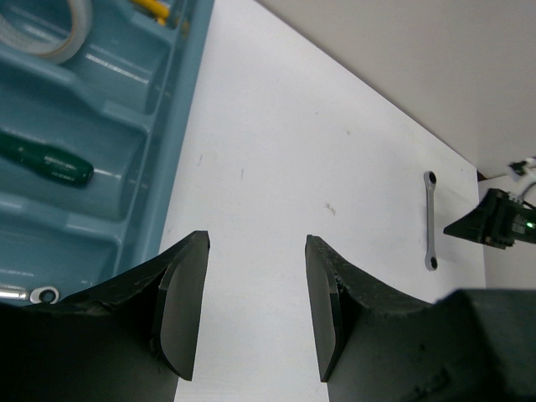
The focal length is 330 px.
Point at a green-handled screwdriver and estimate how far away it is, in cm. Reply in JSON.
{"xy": [51, 162], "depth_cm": 30.9}
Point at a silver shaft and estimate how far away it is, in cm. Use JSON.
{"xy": [430, 260], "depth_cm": 69.4}
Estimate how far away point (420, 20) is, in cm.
54.8
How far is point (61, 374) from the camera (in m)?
0.051
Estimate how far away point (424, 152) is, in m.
0.782
